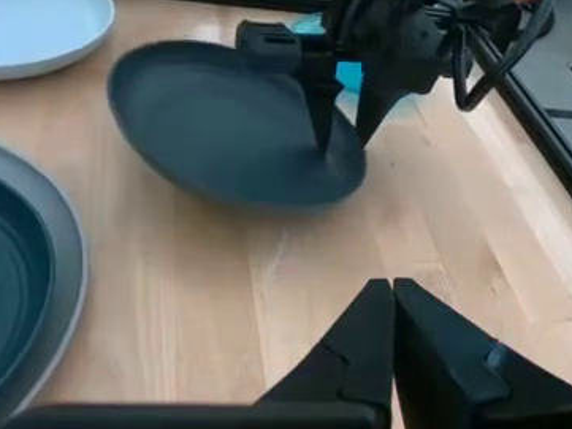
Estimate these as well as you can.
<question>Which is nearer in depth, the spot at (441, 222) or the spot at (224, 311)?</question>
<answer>spot at (224, 311)</answer>
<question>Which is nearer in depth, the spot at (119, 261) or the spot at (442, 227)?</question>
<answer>spot at (119, 261)</answer>
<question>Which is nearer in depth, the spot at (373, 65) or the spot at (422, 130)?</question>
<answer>spot at (373, 65)</answer>
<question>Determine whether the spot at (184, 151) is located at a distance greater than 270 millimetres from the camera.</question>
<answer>yep</answer>
